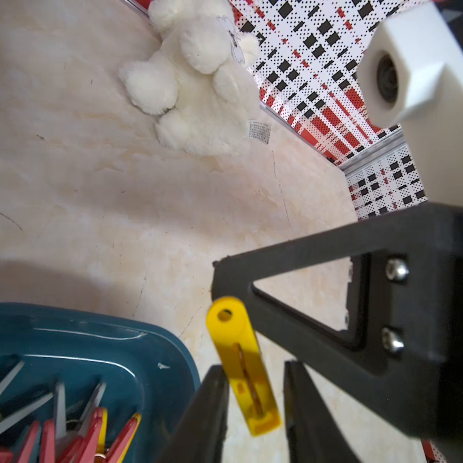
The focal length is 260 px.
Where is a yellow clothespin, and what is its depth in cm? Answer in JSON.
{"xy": [241, 360], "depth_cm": 8.3}
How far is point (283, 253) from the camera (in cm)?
8.8
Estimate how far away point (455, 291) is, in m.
0.070
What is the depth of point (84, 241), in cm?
22.5
